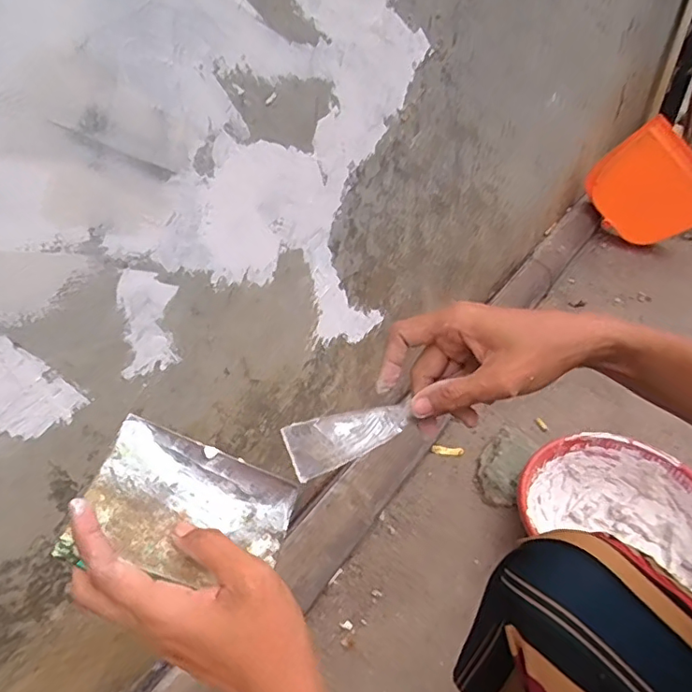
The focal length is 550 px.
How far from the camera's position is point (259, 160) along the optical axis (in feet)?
1.519

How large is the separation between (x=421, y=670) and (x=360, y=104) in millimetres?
674

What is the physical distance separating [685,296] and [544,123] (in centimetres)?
58.9

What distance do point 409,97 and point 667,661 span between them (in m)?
0.573

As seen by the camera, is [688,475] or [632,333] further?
[688,475]

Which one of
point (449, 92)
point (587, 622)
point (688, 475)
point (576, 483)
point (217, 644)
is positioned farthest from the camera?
point (576, 483)

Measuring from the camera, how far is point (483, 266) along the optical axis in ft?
3.541

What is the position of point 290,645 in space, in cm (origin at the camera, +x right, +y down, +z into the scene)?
(-2.8, 15.3, 28.0)

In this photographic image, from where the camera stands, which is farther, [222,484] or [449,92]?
[449,92]

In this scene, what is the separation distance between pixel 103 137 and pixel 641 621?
0.488m

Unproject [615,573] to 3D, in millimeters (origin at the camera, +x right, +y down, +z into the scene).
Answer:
(198, 167, 401)

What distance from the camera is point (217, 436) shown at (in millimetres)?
563

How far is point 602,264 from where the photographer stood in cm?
139.2

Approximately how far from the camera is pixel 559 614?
1.291ft

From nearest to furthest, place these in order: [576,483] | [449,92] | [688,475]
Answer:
[449,92], [688,475], [576,483]

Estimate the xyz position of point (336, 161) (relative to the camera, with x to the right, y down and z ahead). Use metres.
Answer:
(-0.010, -0.186, 0.551)

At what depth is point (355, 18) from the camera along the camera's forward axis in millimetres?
496

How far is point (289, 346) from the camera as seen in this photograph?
24.07 inches

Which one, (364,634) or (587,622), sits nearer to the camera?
(587,622)

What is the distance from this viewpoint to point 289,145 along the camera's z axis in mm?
485

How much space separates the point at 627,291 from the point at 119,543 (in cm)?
128.1

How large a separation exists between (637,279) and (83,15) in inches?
52.55

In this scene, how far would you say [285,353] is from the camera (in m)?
0.612
